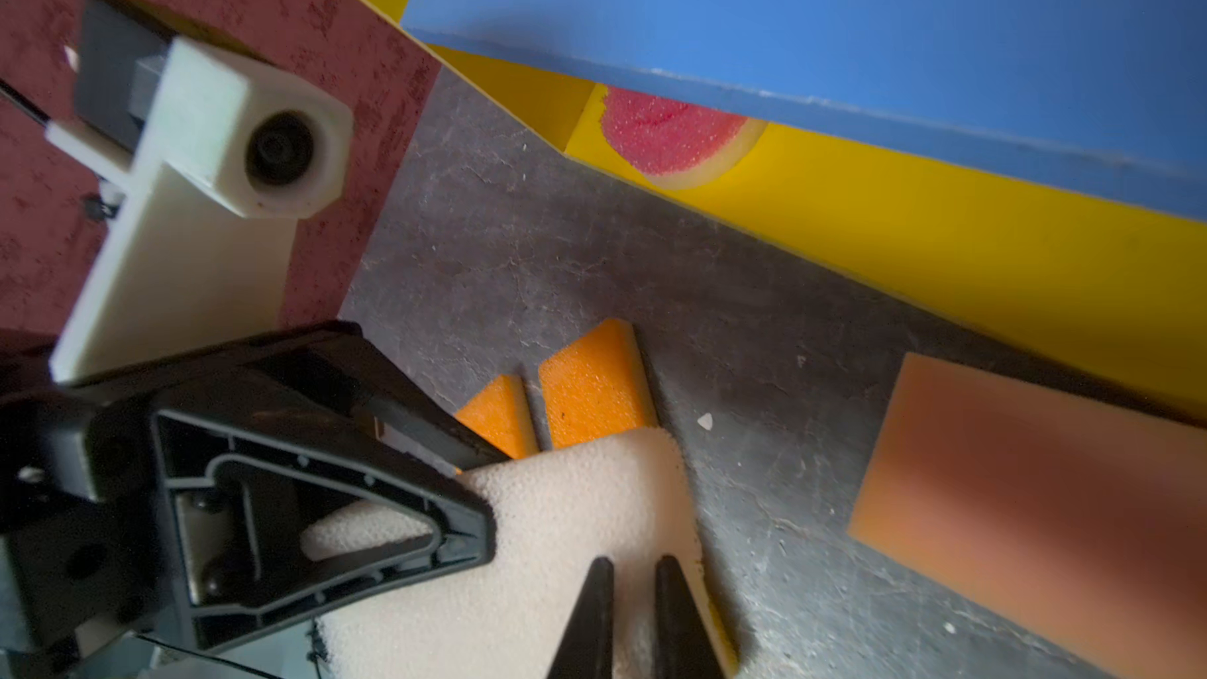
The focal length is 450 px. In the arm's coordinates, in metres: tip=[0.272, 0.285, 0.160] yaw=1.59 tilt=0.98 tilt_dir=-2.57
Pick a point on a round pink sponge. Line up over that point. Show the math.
Round pink sponge: pixel (682, 142)
Where the gripper would land: (817, 531)
Offset right in the picture: about -0.030 m
Offset up in the picture: about 0.182 m
Picture right, in the arm's axes = (cos(yaw), sin(yaw)) = (cos(1.59), sin(1.59)) = (-0.019, 1.000)
Picture up, in the arm's axes = (-sin(yaw), cos(yaw)) = (-1.000, -0.019)
Move = offset right * picture right + offset up * picture up = -0.030 * (-0.019, 1.000) + 0.182 * (-1.000, -0.019) = (-0.181, -0.033) m
Goal = tip + move = (0.272, 0.285) + (-0.181, -0.033) = (0.091, 0.252) m
Distance to move = sqrt((-0.181)^2 + (-0.033)^2) = 0.184 m
Lined up before the move (within 0.02 m)? 0.184 >= 0.02, so no
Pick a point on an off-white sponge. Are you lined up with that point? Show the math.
Off-white sponge: pixel (444, 650)
Where the gripper would land: (817, 531)
Offset right in the picture: about -0.051 m
Offset up in the picture: about -0.018 m
Picture right, in the arm's axes = (cos(yaw), sin(yaw)) = (cos(1.59), sin(1.59)) = (-0.019, 1.000)
Picture up, in the arm's axes = (-sin(yaw), cos(yaw)) = (-1.000, -0.019)
Move = offset right * picture right + offset up * picture up = -0.051 * (-0.019, 1.000) + (-0.018) * (-1.000, -0.019) = (0.019, -0.051) m
Goal = tip + move = (0.272, 0.285) + (0.019, -0.051) = (0.291, 0.234) m
Distance to move = sqrt(0.019^2 + (-0.051)^2) = 0.054 m
Lined up (within 0.02 m)? 0.054 >= 0.02, so no
